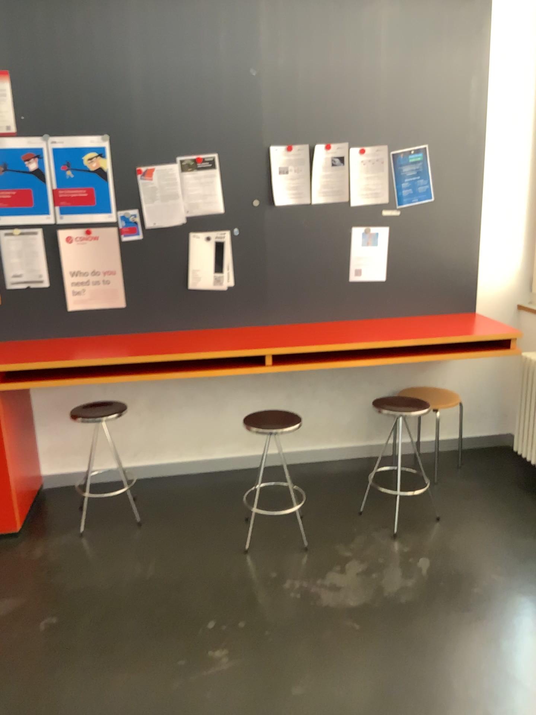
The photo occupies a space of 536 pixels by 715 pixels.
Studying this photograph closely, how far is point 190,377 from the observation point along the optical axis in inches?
116

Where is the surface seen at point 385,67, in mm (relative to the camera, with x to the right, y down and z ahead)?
(627, -1495, 3160)

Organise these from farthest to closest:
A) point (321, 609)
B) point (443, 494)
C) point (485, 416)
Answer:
point (485, 416) > point (443, 494) > point (321, 609)

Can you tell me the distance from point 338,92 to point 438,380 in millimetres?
1807

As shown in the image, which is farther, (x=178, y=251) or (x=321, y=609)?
(x=178, y=251)

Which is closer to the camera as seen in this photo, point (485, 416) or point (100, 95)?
point (100, 95)

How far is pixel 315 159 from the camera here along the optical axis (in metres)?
3.21

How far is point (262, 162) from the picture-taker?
10.5 ft

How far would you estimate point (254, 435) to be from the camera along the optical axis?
3.65 m

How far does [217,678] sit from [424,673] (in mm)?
705

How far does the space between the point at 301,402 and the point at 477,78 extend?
2.05 meters

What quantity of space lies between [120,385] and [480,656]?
212 cm

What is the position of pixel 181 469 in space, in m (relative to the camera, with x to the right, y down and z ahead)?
(-0.51, 0.72, 3.59)

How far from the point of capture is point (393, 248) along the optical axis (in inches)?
134

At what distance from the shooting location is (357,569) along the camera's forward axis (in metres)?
2.62

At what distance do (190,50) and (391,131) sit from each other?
1.13 metres

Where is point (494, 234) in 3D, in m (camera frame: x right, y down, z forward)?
(1.35, -0.68, 3.54)

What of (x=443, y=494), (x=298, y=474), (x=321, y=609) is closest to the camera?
(x=321, y=609)

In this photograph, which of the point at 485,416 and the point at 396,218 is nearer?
the point at 396,218

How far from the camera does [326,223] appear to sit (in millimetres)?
3311

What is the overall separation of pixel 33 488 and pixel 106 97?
2043 millimetres

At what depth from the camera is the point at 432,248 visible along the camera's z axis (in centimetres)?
343

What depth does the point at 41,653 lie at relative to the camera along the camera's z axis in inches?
85.3
